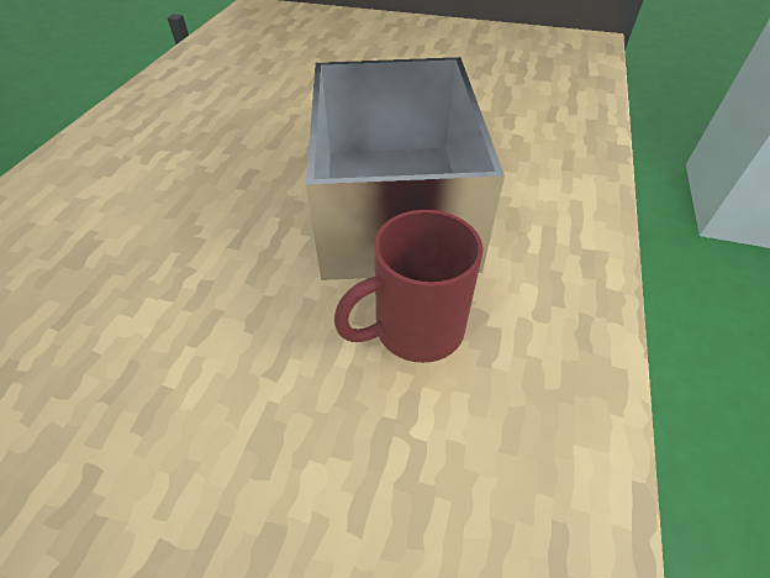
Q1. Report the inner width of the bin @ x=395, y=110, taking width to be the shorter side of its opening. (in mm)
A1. 131

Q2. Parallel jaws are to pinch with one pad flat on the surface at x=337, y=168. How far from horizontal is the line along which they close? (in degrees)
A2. 90

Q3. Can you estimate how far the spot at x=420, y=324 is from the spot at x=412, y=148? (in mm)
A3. 280

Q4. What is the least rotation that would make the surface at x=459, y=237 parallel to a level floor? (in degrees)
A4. 90

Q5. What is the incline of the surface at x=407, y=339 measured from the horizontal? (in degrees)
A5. 90

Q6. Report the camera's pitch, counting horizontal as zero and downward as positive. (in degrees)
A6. 49

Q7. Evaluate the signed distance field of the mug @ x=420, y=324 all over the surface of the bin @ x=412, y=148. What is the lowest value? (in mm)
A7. 17

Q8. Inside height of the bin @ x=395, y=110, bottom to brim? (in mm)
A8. 97

